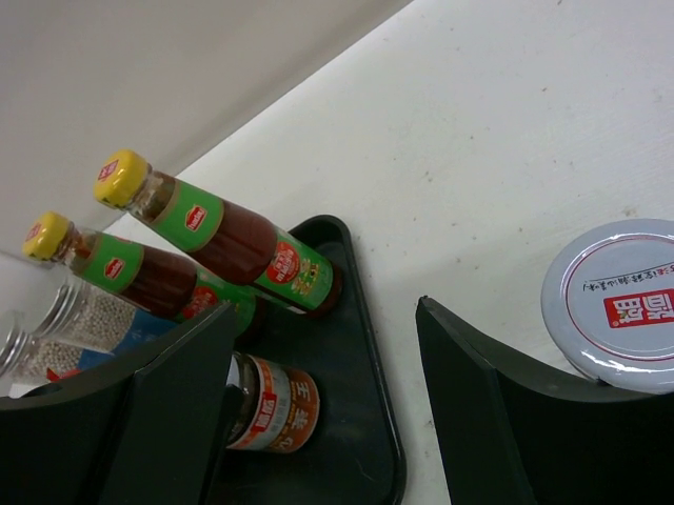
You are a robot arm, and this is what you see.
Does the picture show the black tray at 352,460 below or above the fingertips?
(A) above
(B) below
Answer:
B
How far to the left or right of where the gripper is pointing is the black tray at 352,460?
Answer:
right 1.4 cm
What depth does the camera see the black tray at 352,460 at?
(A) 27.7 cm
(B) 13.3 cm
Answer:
A
